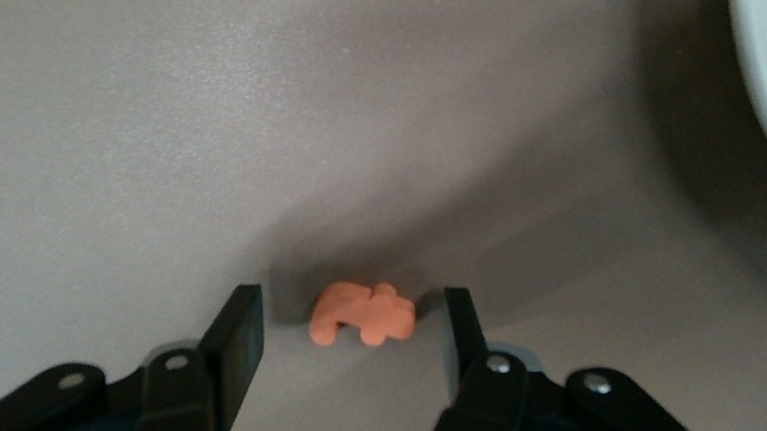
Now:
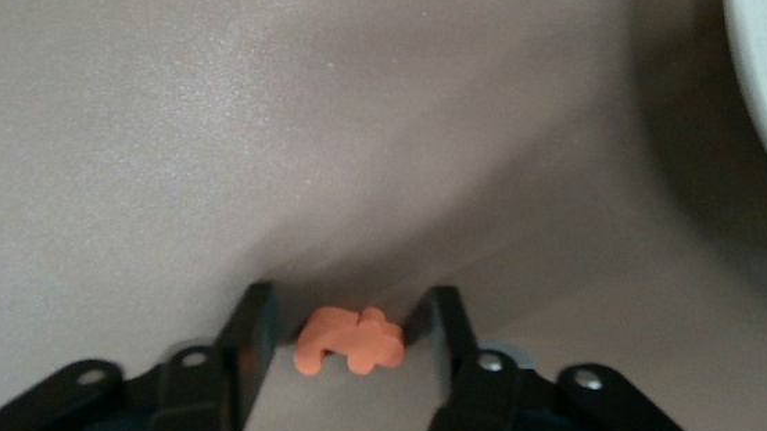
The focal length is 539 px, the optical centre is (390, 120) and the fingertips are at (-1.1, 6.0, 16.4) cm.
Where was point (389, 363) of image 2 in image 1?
[400, 336]
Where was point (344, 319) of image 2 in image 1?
[358, 293]
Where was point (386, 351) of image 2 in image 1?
[397, 324]
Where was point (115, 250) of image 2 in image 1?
[140, 225]
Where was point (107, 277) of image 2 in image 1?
[131, 252]
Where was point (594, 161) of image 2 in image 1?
[600, 145]
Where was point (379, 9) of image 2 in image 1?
out of view
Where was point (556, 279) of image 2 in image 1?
[565, 262]
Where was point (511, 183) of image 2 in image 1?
[519, 166]
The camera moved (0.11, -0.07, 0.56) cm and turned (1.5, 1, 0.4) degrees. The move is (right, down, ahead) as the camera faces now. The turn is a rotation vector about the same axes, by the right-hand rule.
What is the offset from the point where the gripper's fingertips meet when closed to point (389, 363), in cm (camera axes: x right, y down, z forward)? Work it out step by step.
Same point in image 1: (400, 336)
Lens distortion: small
Corrected for the turn = (400, 336) rotated by (-1.5, -1, -0.4) degrees = (392, 352)
Parallax in y = 352 - 363 = -11 px
Pixels from centre = 352 - 120 = 232 px
Depth = (focal length · move down - pixels from centre · move ahead) / parallax = (539 · (-0.07) - 232 · 0.56) / (-11) = (-37.73 - 129.92) / (-11) = -167.65 / (-11) = 15.2 cm
Right of the camera = (x - centre x) · depth / focal length = (389 - 390) · 15.2 / 539 = 0.0 cm
Down from the camera = (y - centre y) · depth / focal length = (363 - 120) · 15.2 / 539 = 6.9 cm
From the fingertips = (right, down, depth) - fingertips = (0.0, 6.9, 15.2) - (-1.1, 6.0, 16.4) = (1.1, 0.9, -1.2) cm
If I closed now, would that point be between the fingertips? yes
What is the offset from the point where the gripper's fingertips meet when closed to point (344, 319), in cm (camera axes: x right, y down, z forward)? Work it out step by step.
Same point in image 1: (358, 293)
Lens distortion: small
Corrected for the turn = (358, 293) rotated by (-1.5, -1, -0.4) degrees = (349, 309)
Parallax in y = 309 - 319 = -10 px
Pixels from centre = 309 - 120 = 189 px
Depth = (focal length · move down - pixels from centre · move ahead) / parallax = (539 · (-0.07) - 189 · 0.56) / (-10) = (-37.73 - 105.84) / (-10) = -143.57 / (-10) = 14.4 cm
Right of the camera = (x - centre x) · depth / focal length = (344 - 390) · 14.4 / 539 = -1.2 cm
Down from the camera = (y - centre y) · depth / focal length = (319 - 120) · 14.4 / 539 = 5.3 cm
From the fingertips = (right, down, depth) - fingertips = (-1.2, 5.3, 14.4) - (-1.1, 6.0, 16.4) = (-0.1, -0.7, -2.0) cm
If I closed now, would that point be between the fingertips? yes
